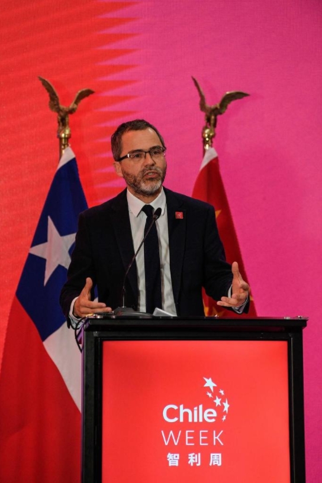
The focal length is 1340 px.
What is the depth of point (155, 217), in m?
3.633
